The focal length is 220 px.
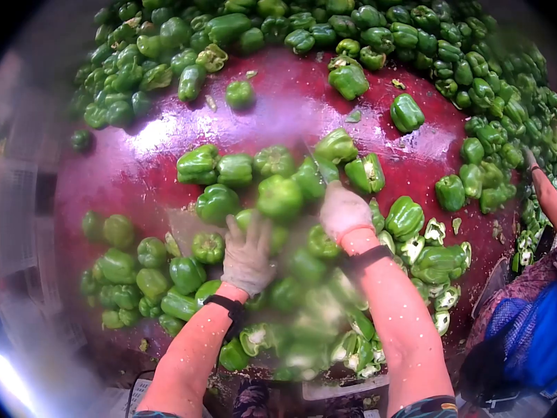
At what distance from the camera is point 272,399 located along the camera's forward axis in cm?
74.7

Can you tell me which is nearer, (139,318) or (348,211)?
(348,211)

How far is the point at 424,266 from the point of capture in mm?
410

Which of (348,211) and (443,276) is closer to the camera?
(348,211)

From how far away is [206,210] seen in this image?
389 mm

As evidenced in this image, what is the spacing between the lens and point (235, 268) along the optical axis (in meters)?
0.38

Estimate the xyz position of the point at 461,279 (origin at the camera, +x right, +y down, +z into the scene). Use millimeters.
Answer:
(550, 202, 441)

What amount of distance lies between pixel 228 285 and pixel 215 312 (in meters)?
0.07

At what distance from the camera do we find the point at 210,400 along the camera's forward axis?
72.5cm

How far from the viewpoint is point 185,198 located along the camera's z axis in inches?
18.75

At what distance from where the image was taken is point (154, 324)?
1.574ft

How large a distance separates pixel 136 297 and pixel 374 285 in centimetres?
56.9

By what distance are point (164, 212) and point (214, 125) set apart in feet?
0.80

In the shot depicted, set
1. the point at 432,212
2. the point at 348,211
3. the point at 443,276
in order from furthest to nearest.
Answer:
1. the point at 432,212
2. the point at 443,276
3. the point at 348,211

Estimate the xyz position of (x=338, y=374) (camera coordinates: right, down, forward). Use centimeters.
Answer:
(17.1, 47.1, 46.3)

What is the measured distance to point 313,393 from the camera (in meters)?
0.51

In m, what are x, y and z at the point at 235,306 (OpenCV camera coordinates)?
(-0.074, 0.162, 0.330)

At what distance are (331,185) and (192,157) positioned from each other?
10.83 inches

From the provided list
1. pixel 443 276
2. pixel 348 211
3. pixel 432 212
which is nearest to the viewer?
pixel 348 211

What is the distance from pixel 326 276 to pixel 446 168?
45.7 centimetres

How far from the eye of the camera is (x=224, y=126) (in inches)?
18.69

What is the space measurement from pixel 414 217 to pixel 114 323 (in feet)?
2.77
